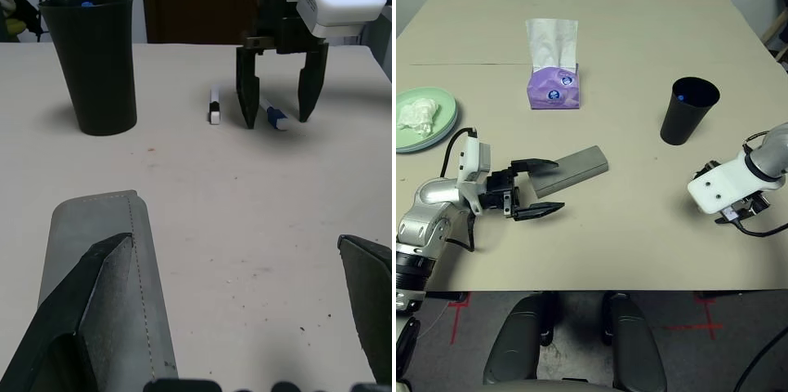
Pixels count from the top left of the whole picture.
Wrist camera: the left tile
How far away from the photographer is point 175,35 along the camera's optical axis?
218.3 cm

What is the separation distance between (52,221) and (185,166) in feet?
0.413

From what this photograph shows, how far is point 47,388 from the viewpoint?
0.223 feet

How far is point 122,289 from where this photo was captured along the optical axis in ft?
0.357

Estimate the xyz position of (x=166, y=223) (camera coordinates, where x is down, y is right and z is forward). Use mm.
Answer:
(19, -20, 243)

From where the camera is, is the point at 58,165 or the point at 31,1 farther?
the point at 31,1

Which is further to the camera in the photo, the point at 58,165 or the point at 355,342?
the point at 58,165

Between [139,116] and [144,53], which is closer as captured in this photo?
[139,116]

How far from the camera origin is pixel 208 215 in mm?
249

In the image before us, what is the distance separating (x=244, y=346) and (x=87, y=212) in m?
0.115

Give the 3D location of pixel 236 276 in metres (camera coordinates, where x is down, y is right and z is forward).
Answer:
(0.045, 0.023, 0.202)

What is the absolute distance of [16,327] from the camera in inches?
7.07

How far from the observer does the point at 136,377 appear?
0.130 meters

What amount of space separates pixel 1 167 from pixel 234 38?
202.8cm

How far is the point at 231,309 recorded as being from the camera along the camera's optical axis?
18.4cm

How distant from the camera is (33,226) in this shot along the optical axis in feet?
0.811

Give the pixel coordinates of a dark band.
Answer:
(215, 106)

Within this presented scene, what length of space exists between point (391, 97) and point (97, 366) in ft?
1.432
